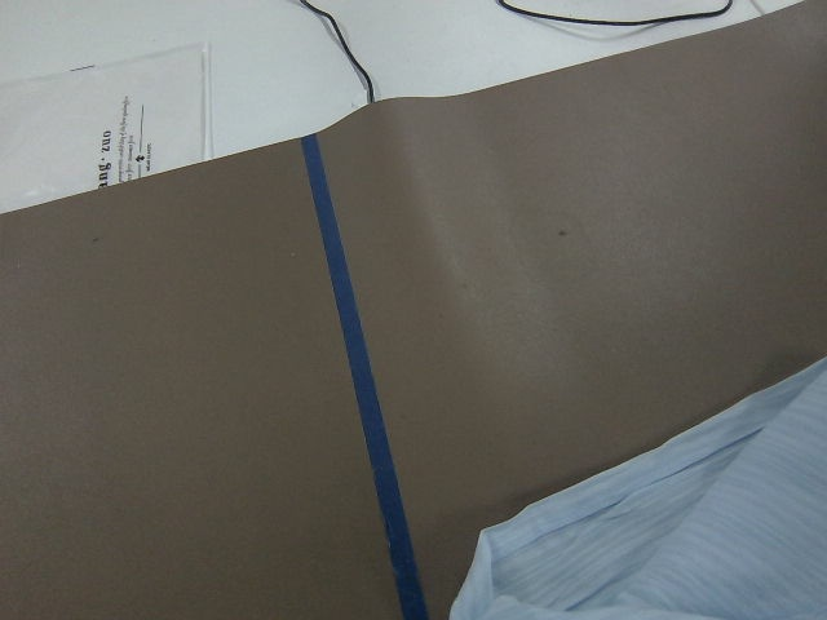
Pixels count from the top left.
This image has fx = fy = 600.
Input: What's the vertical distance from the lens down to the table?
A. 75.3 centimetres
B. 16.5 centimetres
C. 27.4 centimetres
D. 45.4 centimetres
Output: C
